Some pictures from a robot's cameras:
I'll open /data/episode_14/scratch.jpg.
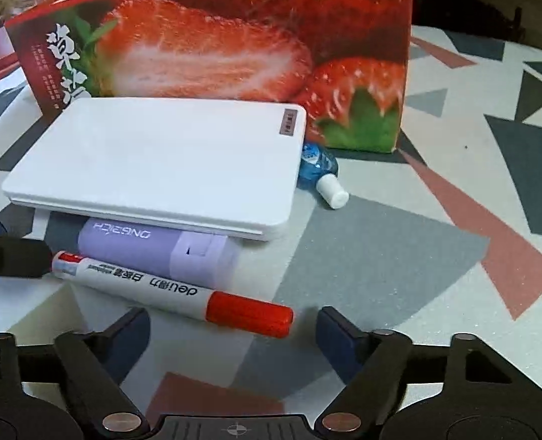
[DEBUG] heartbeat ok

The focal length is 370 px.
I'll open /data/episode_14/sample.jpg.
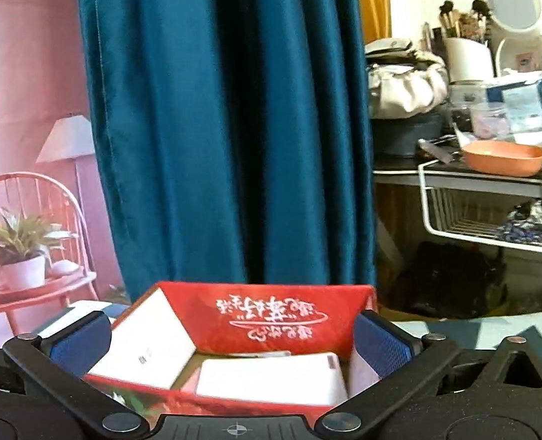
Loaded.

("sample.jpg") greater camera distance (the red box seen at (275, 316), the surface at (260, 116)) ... The surface at (260, 116).
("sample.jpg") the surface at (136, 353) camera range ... 0.41 meters.
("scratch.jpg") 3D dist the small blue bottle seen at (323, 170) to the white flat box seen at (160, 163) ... 0.10 meters.
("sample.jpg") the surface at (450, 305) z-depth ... 0.83 meters.
